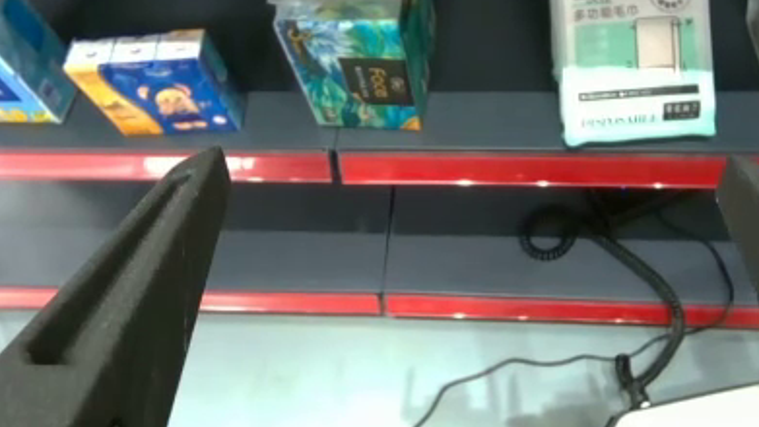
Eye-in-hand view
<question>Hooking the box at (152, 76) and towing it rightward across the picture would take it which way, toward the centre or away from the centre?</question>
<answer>toward the centre</answer>
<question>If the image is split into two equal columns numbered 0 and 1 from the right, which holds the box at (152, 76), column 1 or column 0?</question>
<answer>column 1</answer>
